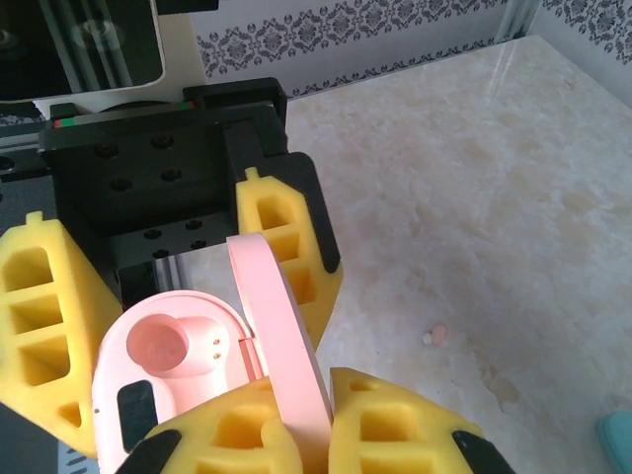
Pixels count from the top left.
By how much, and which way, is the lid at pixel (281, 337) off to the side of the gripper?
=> Best guess: 0.7 cm left.
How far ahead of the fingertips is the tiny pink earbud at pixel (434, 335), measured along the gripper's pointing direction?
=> About 26.8 cm.
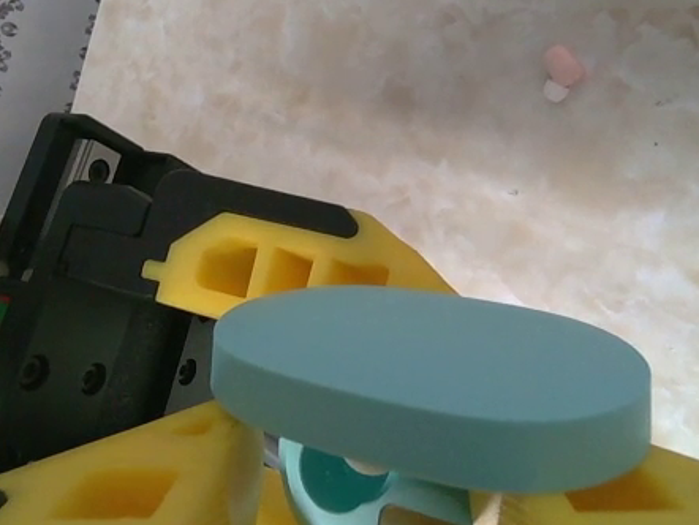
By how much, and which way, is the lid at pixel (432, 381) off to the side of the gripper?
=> Best guess: 0.7 cm right.
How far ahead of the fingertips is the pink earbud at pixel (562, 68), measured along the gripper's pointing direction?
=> About 23.6 cm.
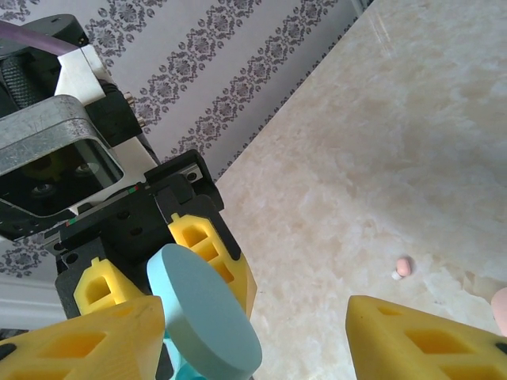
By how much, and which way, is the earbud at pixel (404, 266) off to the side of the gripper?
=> Best guess: 17.7 cm right.
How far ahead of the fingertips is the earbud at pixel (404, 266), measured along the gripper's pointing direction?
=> About 22.1 cm.
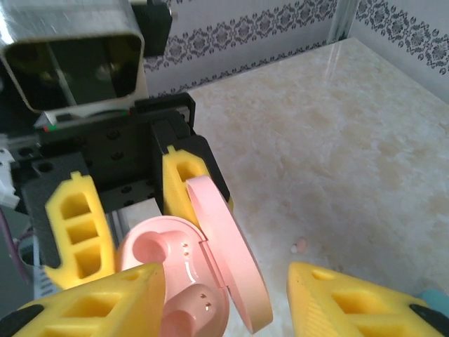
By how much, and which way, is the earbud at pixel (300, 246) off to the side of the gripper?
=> Best guess: 12.1 cm right.
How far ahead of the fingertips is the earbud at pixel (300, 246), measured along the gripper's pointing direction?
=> About 27.3 cm.
